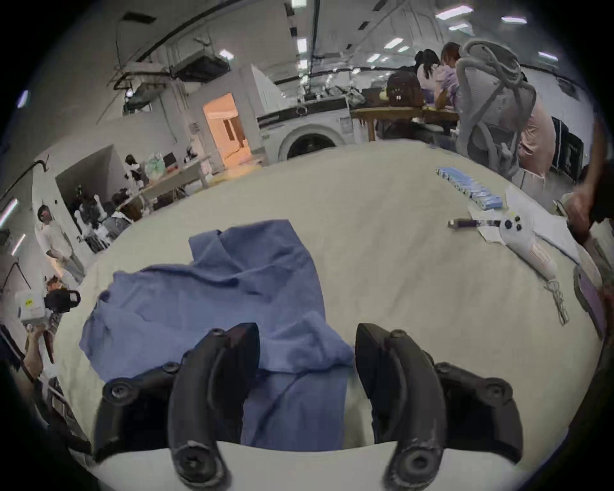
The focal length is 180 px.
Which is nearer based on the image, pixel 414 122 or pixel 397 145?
pixel 397 145

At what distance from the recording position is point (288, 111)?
89.8 cm

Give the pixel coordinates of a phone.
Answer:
(587,298)

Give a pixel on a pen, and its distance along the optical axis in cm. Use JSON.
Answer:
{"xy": [465, 223], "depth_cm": 20.5}

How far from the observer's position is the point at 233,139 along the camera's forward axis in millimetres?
4961

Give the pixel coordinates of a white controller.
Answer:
[525,243]

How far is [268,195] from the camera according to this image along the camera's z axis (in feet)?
1.57

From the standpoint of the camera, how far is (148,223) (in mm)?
743

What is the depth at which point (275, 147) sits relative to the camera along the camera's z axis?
1.05 meters

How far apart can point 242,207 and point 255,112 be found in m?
5.81

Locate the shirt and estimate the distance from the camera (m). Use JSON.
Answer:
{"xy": [232, 292], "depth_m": 0.194}

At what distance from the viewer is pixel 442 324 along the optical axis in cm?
12.8

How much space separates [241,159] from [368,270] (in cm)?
596.0

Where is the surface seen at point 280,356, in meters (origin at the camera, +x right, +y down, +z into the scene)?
(-0.022, 0.090, 0.130)

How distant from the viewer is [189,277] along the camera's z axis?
225 mm

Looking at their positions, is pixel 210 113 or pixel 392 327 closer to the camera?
pixel 392 327

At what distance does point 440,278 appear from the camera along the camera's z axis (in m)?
0.17

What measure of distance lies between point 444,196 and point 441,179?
100 millimetres

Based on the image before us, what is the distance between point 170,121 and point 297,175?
629.2cm

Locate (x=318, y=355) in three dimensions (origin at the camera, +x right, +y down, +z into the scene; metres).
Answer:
(0.009, 0.085, 0.124)

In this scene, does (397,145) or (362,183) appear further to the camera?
(397,145)
